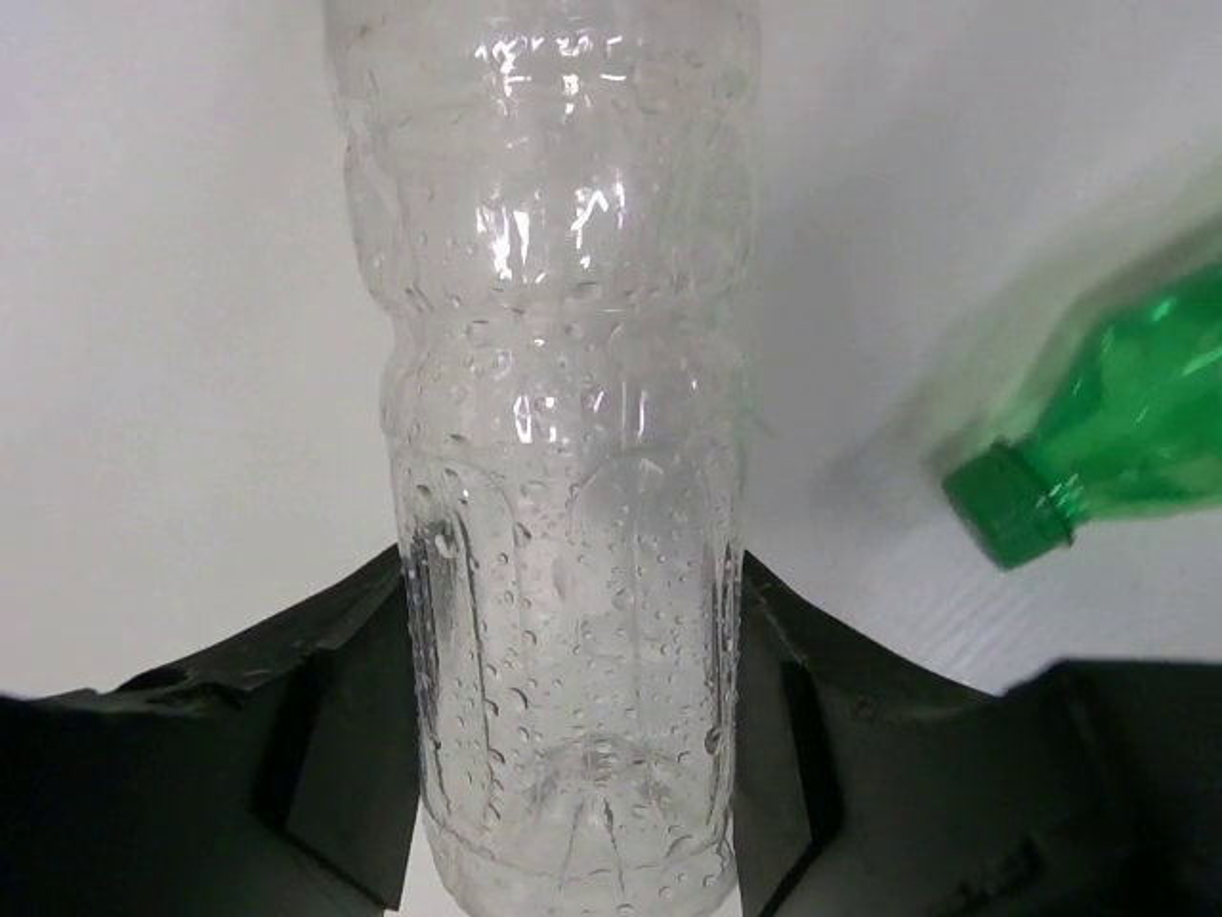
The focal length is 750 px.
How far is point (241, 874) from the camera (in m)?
0.07
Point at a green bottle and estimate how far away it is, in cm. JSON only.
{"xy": [1127, 438], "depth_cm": 17.5}
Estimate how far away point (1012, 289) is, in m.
0.21
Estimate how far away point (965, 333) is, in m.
0.22
